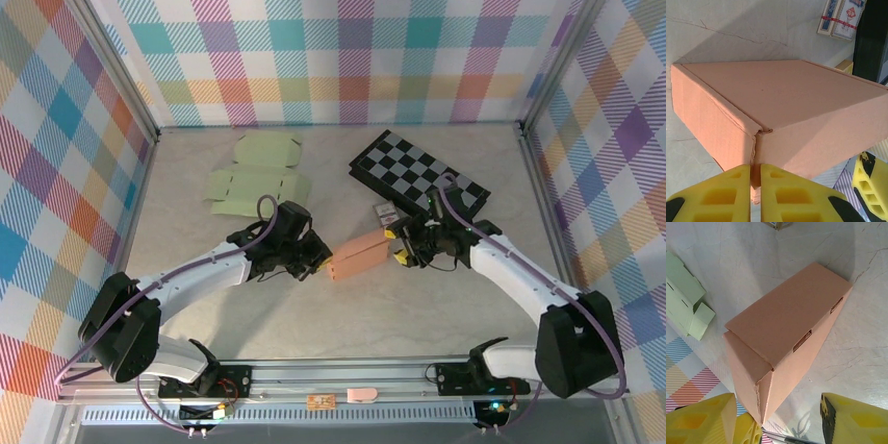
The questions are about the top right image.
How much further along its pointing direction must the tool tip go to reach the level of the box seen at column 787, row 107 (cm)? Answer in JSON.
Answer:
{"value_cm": 3.2}
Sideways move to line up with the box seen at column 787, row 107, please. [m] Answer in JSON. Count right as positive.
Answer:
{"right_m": 0.018}
